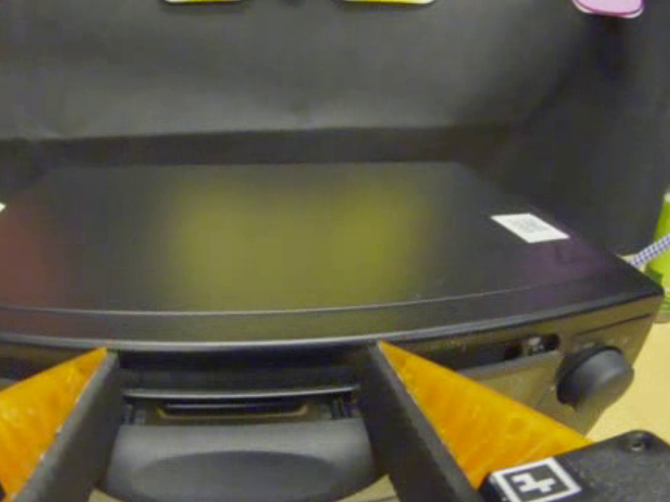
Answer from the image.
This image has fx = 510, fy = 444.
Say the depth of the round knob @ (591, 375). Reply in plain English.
About 0.193 metres.
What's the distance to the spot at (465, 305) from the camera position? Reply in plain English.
It's roughly 0.185 metres from the lens.
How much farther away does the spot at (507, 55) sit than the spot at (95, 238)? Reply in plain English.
I'd say 0.355 metres.
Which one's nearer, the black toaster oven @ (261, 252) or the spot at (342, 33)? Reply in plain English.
The black toaster oven @ (261, 252) is the nearer one.
